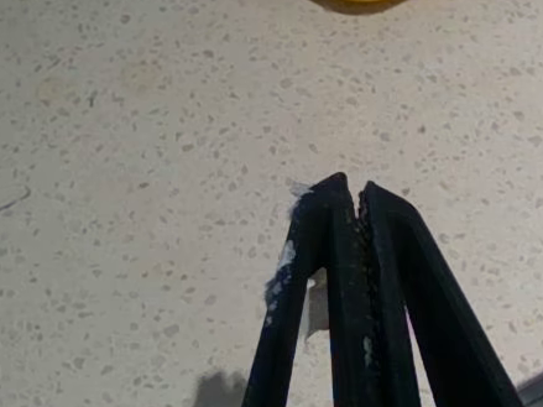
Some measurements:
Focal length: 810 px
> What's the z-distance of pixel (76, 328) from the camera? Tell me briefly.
Maybe 0.294 m.
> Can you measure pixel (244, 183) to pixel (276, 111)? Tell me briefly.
About 0.035 m apart.
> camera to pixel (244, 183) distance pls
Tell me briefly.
It's 0.318 m away.
